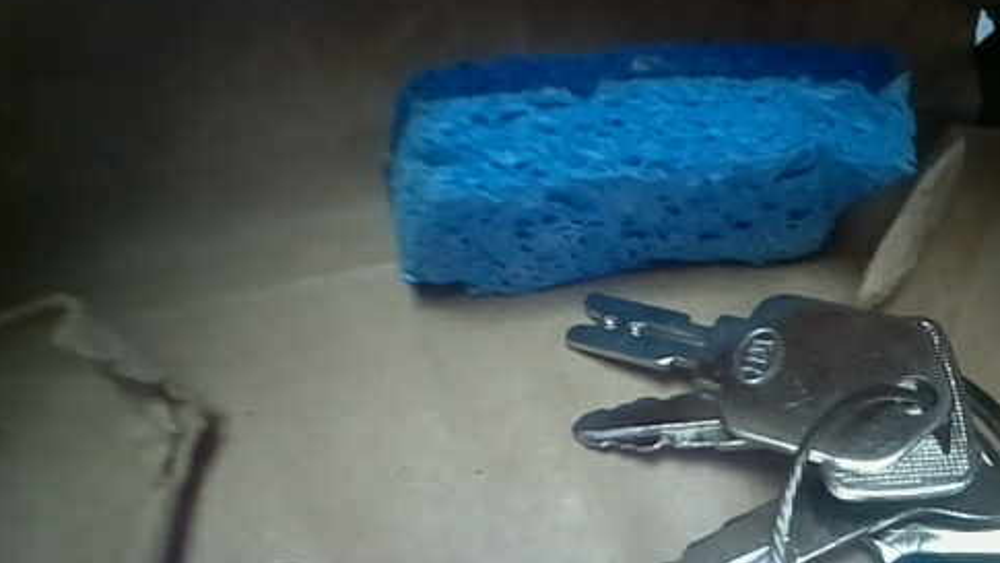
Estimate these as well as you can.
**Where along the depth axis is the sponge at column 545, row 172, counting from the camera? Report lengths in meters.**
Estimated at 0.084 m.

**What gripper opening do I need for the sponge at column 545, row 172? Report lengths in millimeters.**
Best guess: 30 mm.

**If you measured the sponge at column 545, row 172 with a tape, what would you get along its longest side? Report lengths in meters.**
Roughly 0.071 m.

